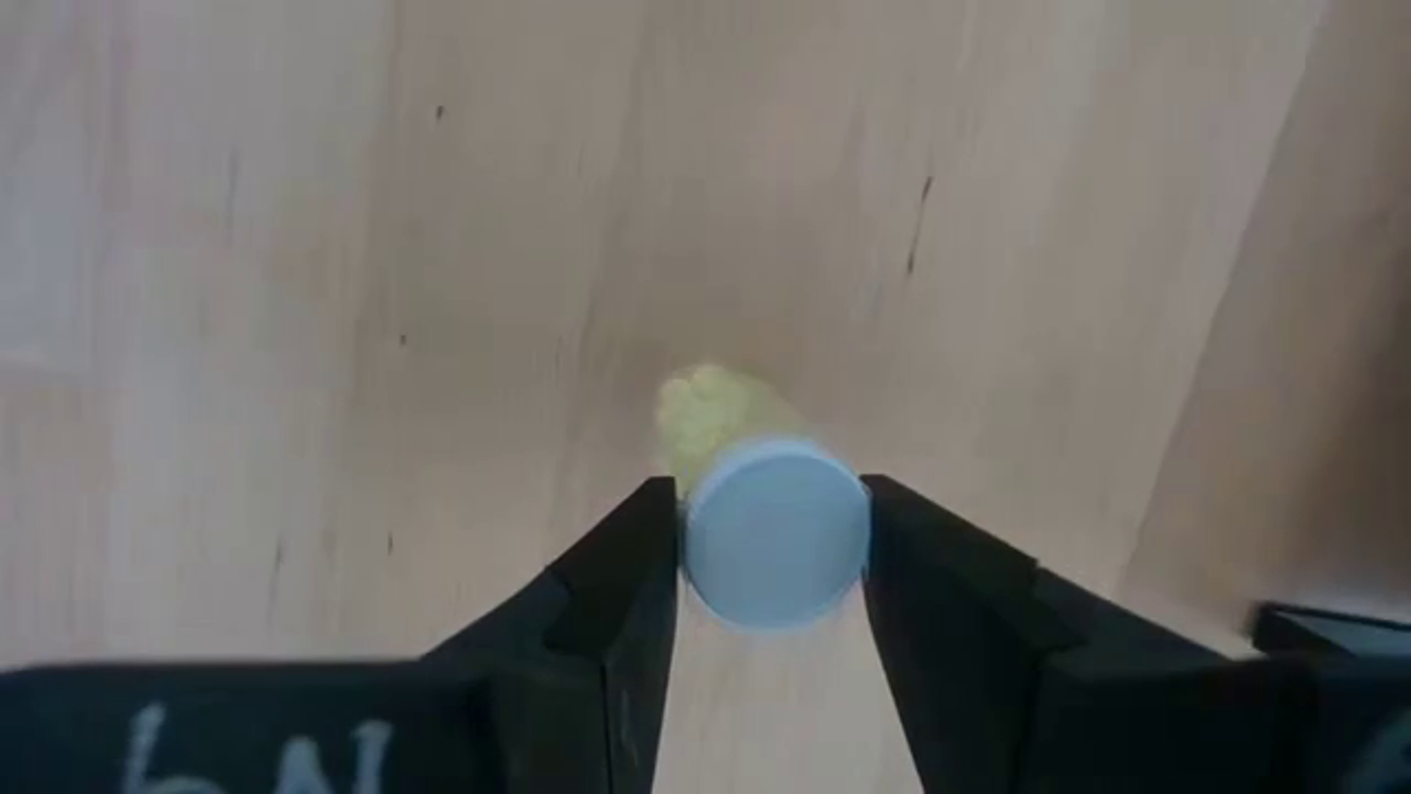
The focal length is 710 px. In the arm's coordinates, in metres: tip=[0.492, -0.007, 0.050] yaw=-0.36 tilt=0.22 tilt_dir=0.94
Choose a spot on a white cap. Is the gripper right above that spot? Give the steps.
White cap: at (768, 530)
Spot straight below the gripper: (773, 513)
Offset right in the image ≈ -0.004 m
Offset up in the image ≈ 0.004 m
Image right, in the arm's axes = (cos(yaw), sin(yaw)) = (cos(-0.36), sin(-0.36)) = (0.936, -0.352)
Image up, in the arm's axes = (-sin(yaw), cos(yaw)) = (0.352, 0.936)
Move = offset right × image right + offset up × image up = -0.004 × (0.936, -0.352) + 0.004 × (0.352, 0.936) = (-0.002, 0.005) m
Target = tip + move = (0.492, -0.007) + (-0.002, 0.005) = (0.490, -0.002) m
Distance to move = √((-0.002)² + 0.005²) = 0.005 m
Lined up (within 0.02 m)? 0.005 < 0.02, so yes
